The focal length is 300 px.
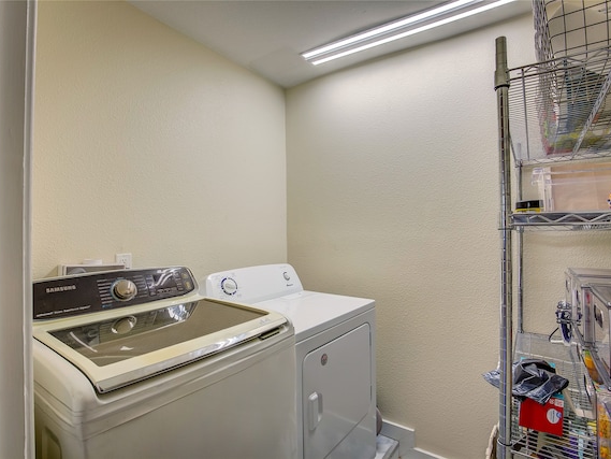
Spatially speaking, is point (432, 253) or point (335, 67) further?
point (335, 67)

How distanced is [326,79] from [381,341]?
1898 millimetres

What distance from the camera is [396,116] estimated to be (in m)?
1.93

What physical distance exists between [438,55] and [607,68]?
4.12 ft

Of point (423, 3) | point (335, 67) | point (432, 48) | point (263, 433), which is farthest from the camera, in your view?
point (335, 67)

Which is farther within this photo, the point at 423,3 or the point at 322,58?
the point at 322,58

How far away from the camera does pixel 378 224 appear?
6.53ft

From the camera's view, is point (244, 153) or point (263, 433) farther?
point (244, 153)

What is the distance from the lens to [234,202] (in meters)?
2.04

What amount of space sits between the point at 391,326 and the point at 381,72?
5.48 feet

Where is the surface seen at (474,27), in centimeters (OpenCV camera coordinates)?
(94, -113, 165)

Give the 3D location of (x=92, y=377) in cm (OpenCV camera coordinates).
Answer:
(-43, 30, 62)

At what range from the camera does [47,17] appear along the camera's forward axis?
4.24 feet

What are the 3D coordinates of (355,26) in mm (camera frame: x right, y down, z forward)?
(282, -1124, 1663)

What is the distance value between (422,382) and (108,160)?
6.91 feet

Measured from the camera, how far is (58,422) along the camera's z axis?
61 cm

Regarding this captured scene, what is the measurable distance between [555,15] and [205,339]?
1.24 meters

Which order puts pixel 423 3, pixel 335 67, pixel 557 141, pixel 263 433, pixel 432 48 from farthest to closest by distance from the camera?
pixel 335 67 > pixel 432 48 > pixel 423 3 > pixel 557 141 > pixel 263 433

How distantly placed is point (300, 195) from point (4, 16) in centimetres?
200

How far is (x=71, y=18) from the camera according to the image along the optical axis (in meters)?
1.36

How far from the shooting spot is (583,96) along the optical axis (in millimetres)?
862

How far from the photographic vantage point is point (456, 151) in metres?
1.72

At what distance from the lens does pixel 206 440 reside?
0.75m
